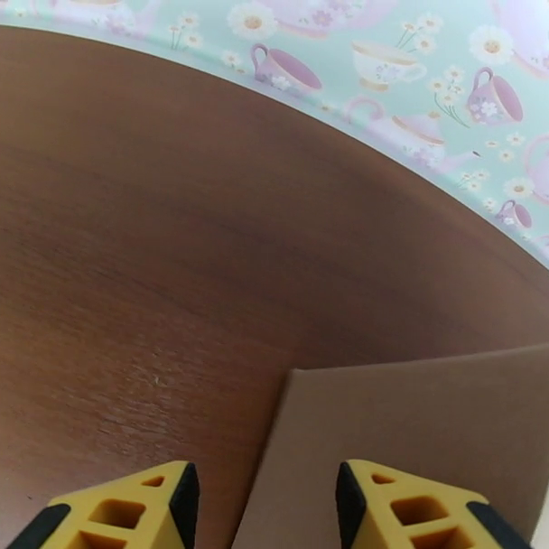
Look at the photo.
Which edge of the photo, left or right, is the cardboard at (519,425) farther from?
Answer: left
To get the teacup wallpaper at (514,101) out of the picture by the shortest sideways route, do I slide it right or left?
Answer: right
